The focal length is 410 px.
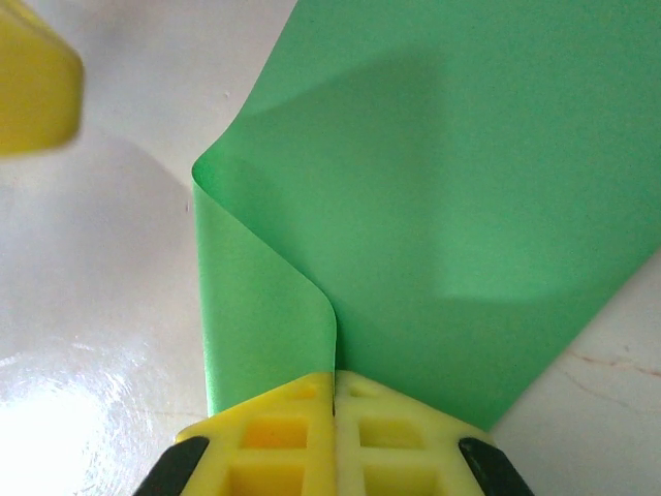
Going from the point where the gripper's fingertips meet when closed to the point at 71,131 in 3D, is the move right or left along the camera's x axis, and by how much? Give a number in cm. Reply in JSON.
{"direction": "left", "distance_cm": 4.3}

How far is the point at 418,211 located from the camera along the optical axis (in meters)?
0.088

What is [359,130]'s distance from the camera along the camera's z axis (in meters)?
0.096

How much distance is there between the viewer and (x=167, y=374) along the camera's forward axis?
0.130 meters

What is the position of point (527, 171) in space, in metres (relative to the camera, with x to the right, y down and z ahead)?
(0.038, -0.015, 0.077)

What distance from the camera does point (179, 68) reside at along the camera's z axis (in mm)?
133

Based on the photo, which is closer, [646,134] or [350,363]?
[646,134]

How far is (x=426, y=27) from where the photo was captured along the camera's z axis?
88 millimetres

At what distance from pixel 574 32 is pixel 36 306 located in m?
0.215

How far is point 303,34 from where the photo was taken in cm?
10.6

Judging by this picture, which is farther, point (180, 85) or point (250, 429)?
point (180, 85)

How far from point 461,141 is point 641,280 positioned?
41 millimetres

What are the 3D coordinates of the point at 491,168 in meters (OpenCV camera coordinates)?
(0.032, -0.016, 0.080)

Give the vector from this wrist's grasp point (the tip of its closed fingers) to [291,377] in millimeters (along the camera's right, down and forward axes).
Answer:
(-10, -1, 7)

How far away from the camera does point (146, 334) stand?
0.449ft

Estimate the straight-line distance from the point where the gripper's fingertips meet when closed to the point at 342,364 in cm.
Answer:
0.7

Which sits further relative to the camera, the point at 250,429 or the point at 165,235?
the point at 165,235

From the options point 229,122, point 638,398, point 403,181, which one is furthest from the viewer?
point 229,122

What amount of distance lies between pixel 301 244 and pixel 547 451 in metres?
0.068

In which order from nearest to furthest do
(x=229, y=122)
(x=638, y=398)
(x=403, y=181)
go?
1. (x=638, y=398)
2. (x=403, y=181)
3. (x=229, y=122)

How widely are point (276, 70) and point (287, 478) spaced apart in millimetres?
97

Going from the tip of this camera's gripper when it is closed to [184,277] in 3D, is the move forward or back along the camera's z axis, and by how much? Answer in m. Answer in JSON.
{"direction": "forward", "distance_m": 0.034}

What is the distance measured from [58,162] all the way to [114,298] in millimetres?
72

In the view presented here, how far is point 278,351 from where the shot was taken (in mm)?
104

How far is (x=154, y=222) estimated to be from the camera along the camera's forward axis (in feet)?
0.448

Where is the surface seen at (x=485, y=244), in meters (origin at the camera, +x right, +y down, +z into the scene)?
(0.031, -0.001, 0.080)
